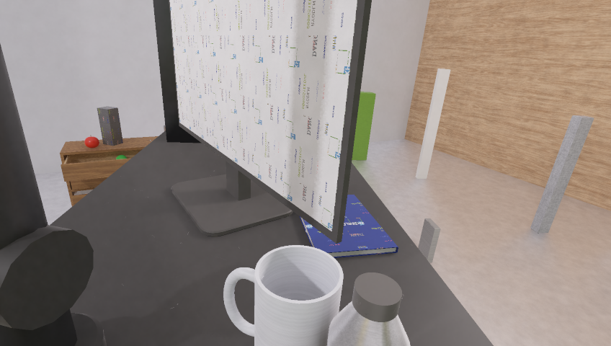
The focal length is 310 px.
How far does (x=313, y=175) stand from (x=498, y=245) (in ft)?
7.160

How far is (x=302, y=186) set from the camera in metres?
0.381

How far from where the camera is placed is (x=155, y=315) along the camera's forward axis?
0.338m

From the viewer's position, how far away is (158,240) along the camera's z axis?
467 mm

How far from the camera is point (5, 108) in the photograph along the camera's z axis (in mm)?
187

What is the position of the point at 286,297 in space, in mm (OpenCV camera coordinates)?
(-19, 122, 305)

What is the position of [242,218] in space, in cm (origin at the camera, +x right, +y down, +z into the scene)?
(-10.6, 7.6, 52.4)

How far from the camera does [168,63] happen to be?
85.4cm

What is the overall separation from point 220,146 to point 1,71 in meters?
0.399

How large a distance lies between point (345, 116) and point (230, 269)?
10.11 inches

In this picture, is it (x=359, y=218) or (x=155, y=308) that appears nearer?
(x=155, y=308)

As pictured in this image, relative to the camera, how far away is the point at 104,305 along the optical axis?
0.346m

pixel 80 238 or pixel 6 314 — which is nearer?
pixel 6 314

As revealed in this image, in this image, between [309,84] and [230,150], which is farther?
[230,150]

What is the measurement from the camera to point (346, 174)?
0.319 m

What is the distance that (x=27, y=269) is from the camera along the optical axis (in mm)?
200

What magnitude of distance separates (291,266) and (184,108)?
56.6cm
